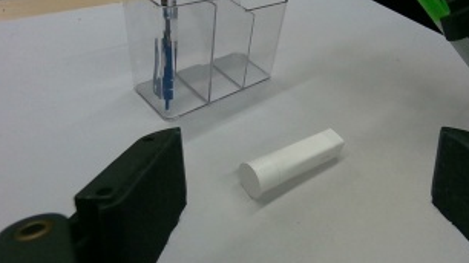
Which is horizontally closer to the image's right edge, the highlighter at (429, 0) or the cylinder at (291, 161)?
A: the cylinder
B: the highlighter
B: the highlighter
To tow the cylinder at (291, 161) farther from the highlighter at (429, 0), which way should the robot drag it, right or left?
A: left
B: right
A: left
